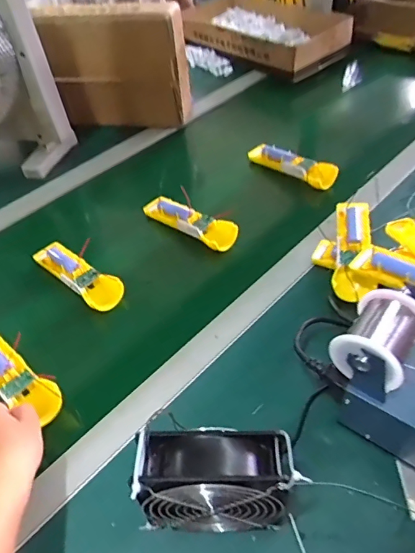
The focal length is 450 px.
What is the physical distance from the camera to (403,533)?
1.294ft

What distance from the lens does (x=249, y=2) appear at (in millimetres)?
1302

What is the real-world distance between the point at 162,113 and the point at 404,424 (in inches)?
27.78

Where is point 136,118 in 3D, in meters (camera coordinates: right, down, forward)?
(-0.141, -0.314, 0.900)

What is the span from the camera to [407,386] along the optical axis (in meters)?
0.409

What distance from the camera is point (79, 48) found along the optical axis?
2.705 feet

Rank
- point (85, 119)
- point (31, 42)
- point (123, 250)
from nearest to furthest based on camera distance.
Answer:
point (31, 42) → point (85, 119) → point (123, 250)

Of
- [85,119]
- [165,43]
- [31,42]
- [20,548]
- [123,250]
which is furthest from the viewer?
[123,250]

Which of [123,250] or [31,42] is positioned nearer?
[31,42]

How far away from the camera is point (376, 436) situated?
438mm

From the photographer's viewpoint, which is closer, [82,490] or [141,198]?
[82,490]

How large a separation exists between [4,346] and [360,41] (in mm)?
1256

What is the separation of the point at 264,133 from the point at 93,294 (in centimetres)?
72.0

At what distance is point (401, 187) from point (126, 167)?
554 mm

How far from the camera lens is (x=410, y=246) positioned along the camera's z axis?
539 millimetres

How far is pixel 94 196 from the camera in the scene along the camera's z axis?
991 mm

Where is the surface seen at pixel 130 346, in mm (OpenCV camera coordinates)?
(-139, 126, 810)

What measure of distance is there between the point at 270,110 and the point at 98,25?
0.454m

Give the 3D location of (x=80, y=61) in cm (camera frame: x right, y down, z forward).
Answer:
(-23.5, -39.8, 84.3)

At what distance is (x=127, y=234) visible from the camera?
40.79 inches

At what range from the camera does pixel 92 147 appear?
0.954 m

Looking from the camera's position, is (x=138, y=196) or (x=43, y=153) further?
(x=138, y=196)

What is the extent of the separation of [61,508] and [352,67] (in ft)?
4.048
